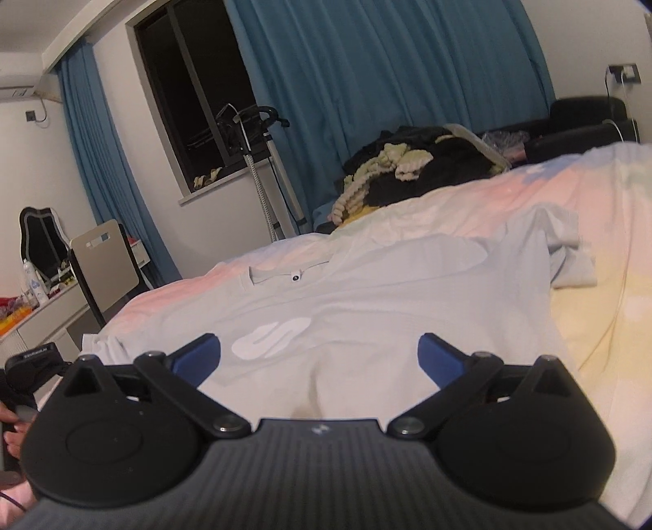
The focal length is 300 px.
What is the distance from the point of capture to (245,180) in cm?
163.5

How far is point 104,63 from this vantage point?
1.342 metres

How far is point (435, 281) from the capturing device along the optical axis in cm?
30.5

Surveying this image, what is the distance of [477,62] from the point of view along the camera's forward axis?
1.182 m

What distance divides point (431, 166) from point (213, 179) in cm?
124.4

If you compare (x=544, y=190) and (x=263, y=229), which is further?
(x=263, y=229)

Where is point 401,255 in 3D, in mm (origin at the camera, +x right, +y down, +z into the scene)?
(105, -11, 379)

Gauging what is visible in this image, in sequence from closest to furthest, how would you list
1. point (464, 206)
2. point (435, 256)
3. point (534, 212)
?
point (534, 212)
point (435, 256)
point (464, 206)

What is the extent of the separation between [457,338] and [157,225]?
197.4cm

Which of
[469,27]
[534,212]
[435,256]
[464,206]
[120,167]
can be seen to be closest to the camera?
[534,212]

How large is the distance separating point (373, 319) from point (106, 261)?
125.4cm

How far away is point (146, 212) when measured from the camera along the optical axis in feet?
5.640

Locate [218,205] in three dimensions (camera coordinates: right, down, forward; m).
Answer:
(-0.592, -0.349, 1.710)

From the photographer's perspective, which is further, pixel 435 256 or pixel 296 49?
pixel 296 49

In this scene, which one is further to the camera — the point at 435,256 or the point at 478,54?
the point at 478,54

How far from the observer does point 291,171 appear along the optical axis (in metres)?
1.373

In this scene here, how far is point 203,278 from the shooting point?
0.629 m

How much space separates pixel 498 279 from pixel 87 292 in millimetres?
1319

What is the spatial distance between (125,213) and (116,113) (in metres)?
0.695

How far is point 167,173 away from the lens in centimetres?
165.7

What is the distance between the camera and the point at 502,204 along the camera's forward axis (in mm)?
423

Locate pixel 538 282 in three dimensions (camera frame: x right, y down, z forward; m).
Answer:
(0.194, 0.016, 0.218)

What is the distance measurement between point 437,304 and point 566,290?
0.134m
